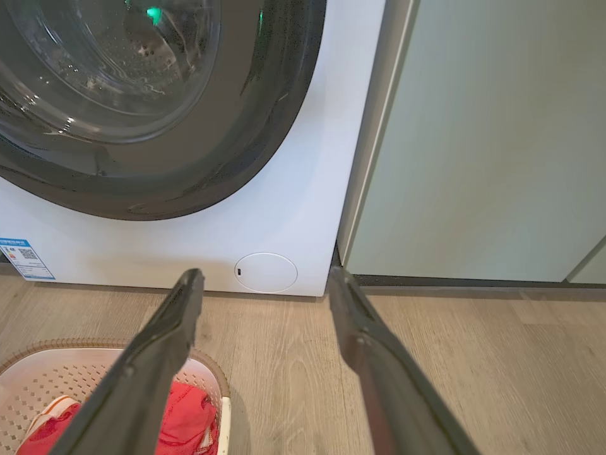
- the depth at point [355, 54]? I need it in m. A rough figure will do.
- 0.33 metres
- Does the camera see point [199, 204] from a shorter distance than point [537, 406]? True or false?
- true
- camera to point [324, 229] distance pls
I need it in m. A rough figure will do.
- 0.49 metres
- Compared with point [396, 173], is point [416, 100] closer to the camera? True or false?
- true
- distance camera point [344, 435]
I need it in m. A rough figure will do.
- 0.46 metres
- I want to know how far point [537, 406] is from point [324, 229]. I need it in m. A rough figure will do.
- 0.44 metres
